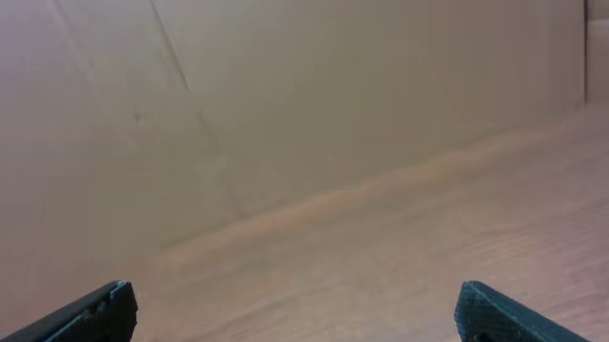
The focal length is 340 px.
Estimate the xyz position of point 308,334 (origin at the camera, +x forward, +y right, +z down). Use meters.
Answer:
(0.354, 0.004, 0.172)

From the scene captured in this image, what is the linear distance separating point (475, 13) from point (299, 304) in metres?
0.522

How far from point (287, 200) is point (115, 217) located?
1.066ft

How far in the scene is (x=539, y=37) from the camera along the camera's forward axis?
57.6 cm

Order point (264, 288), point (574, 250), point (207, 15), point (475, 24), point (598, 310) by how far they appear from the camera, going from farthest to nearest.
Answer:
point (475, 24)
point (207, 15)
point (264, 288)
point (574, 250)
point (598, 310)

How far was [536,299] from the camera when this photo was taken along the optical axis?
310mm

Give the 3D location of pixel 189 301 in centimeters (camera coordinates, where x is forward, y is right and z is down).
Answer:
(46.8, -16.2, 18.5)

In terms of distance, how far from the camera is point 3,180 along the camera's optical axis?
0.574 metres

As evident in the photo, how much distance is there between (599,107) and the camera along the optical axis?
598 mm

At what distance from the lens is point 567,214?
0.392m

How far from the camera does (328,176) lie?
2.076 feet

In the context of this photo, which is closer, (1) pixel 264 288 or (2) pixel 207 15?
(1) pixel 264 288

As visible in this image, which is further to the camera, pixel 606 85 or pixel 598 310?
pixel 606 85

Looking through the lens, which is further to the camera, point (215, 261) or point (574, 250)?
point (215, 261)

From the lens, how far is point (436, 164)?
0.600 meters

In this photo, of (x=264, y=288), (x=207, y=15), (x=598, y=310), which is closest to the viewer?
(x=598, y=310)

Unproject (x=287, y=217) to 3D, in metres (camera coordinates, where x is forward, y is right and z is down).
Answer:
(0.603, -0.031, 0.082)

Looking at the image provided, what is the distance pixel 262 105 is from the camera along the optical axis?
577mm

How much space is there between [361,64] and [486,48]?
0.209m

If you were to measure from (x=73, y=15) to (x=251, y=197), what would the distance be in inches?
15.87

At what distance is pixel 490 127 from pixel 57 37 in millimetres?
739

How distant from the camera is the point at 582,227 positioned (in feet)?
1.213

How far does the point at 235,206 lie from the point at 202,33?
305 mm
